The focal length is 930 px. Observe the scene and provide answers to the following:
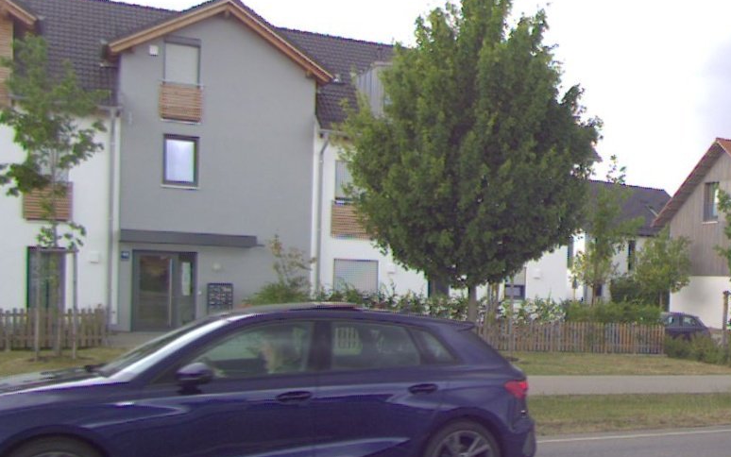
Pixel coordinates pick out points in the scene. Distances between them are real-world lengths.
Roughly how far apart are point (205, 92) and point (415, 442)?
22934mm

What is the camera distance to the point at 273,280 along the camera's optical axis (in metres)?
27.4

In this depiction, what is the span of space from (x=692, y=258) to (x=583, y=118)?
3805cm

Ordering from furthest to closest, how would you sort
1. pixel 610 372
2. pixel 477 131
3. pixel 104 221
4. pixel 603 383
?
pixel 104 221, pixel 610 372, pixel 603 383, pixel 477 131

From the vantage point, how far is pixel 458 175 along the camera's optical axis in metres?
13.8

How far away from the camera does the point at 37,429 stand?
584cm

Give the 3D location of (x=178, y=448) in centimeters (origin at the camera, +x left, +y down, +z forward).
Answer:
(112, 132, 609)

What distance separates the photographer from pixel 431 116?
1414 cm

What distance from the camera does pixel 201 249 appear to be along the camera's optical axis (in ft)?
92.8

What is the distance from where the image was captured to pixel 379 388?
6.58m

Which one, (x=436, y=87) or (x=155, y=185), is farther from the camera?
(x=155, y=185)

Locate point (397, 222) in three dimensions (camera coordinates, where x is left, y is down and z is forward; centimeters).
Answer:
(-51, -10, 1441)

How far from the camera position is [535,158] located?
531 inches

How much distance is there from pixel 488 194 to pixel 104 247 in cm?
1641

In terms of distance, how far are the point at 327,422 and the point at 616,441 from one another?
4019 millimetres

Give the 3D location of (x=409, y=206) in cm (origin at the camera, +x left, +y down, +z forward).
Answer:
(-67, -31, 1401)

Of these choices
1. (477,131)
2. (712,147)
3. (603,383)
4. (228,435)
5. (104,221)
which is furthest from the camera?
(712,147)

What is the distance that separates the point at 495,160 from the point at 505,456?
25.0ft

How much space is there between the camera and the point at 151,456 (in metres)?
6.12

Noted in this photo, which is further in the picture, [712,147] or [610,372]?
[712,147]

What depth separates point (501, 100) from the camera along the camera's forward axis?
46.8ft

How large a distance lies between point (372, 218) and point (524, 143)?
2.92 metres

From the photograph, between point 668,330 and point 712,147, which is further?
point 712,147
